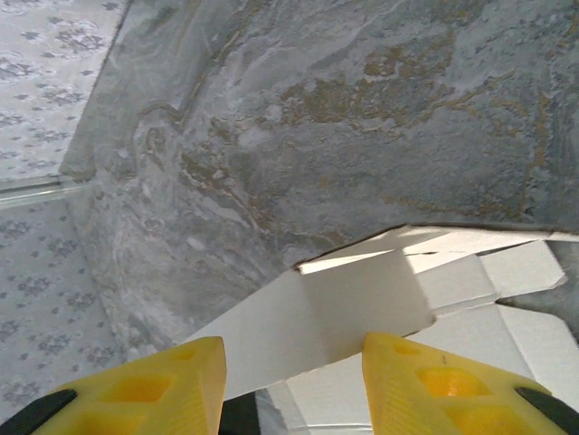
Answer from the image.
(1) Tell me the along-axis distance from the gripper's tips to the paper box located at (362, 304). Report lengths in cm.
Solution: ~1.0cm
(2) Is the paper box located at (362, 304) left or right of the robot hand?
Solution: Right
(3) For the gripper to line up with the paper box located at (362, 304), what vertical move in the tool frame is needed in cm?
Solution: 0.8cm up
